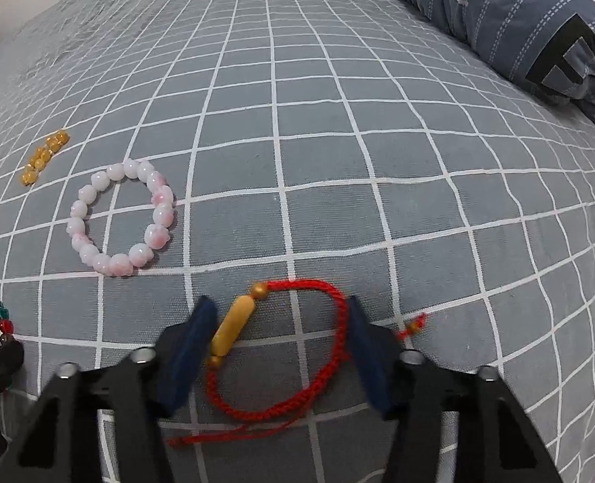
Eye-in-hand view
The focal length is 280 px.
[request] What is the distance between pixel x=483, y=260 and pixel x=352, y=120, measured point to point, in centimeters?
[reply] Around 11.6 cm.
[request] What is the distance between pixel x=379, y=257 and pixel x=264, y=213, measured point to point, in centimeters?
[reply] Around 5.9 cm.
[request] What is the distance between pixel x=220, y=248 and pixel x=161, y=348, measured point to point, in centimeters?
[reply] Around 5.8 cm.
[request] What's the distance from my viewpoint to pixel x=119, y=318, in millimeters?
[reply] Around 106 mm.
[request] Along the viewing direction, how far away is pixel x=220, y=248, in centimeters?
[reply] Around 12.4 cm.
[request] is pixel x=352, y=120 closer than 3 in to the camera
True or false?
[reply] False.
